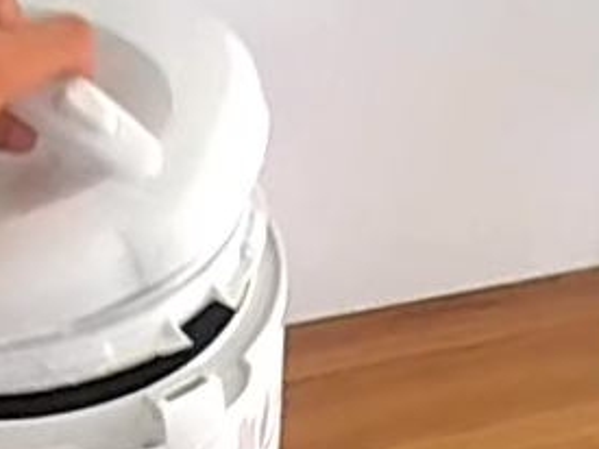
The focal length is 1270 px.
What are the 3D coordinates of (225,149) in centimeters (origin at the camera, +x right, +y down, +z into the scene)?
(-2.7, -2.7, 45.8)

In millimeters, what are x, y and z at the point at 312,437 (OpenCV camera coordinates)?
(7, 111, 664)

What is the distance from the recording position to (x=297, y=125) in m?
0.76

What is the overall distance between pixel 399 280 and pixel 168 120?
0.35 m

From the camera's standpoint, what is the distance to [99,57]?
465mm

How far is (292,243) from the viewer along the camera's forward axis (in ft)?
2.48

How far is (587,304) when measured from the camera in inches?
30.58

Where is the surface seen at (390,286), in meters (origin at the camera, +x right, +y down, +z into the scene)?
(0.056, 0.038, 0.779)

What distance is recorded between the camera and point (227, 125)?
465 millimetres

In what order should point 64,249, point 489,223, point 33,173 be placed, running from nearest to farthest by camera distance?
point 64,249 → point 33,173 → point 489,223

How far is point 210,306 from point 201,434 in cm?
6.3

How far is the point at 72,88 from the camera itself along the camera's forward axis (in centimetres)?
43.4

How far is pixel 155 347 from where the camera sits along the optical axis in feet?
1.49

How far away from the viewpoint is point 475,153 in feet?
2.58

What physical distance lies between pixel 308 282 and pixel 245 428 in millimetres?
309

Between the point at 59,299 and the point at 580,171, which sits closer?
the point at 59,299

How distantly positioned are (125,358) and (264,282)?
7.1cm

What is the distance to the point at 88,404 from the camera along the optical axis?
0.43m

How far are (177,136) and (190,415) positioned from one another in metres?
0.10

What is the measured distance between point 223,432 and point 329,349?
29.3 cm

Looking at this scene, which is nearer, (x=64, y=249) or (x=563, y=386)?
(x=64, y=249)

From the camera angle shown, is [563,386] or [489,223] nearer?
[563,386]

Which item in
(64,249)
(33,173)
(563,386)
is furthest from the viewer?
(563,386)
